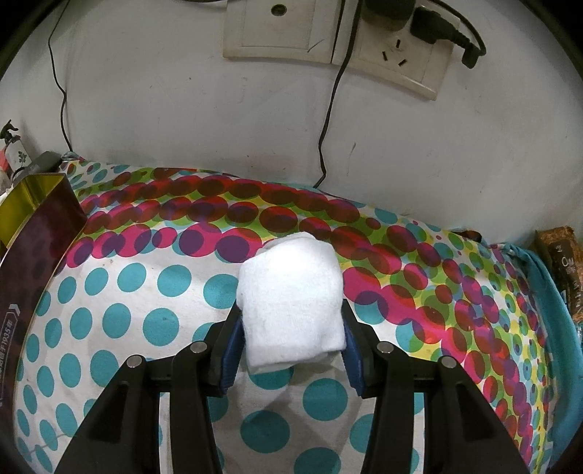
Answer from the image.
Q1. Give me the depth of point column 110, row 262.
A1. 5.2 inches.

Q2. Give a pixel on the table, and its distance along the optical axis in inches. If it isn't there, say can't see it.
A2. column 153, row 321, 4.4 inches

